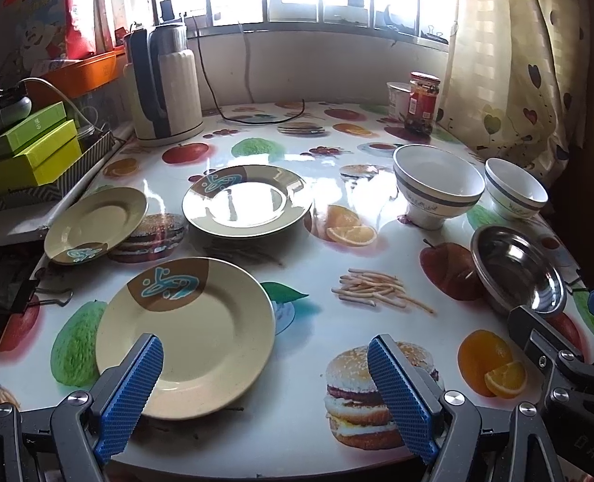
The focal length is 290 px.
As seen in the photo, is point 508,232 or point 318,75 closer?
point 508,232

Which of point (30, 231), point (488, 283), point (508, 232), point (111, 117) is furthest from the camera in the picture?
point (111, 117)

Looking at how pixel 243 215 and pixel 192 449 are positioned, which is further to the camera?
pixel 243 215

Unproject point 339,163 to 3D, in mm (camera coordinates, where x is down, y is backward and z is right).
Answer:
(-119, -434, 67)

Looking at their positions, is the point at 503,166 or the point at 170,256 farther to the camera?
the point at 503,166

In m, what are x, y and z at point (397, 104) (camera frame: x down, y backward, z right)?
(-0.320, -0.606, 0.242)

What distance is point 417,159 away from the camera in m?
0.325

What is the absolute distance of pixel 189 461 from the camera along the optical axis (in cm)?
13.8

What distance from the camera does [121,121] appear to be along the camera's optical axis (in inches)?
25.74

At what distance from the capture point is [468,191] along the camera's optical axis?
0.969 ft

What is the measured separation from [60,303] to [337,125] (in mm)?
567

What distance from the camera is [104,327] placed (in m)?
0.195

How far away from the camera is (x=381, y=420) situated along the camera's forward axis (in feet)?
0.547

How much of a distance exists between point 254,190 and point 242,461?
29.3 cm

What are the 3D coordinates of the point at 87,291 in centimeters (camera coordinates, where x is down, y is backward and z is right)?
(4.9, -23.6, -21.1)

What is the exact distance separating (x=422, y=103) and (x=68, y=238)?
65.8 centimetres

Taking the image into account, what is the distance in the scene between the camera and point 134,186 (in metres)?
0.379

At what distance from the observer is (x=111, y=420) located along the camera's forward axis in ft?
0.186

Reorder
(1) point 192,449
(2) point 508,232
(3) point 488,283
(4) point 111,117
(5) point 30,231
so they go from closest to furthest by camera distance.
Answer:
1. (1) point 192,449
2. (3) point 488,283
3. (2) point 508,232
4. (5) point 30,231
5. (4) point 111,117

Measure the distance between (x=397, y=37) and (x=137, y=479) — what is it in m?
0.961

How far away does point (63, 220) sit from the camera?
298mm

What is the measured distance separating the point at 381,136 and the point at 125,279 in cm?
50.6

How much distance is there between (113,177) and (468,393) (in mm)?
543
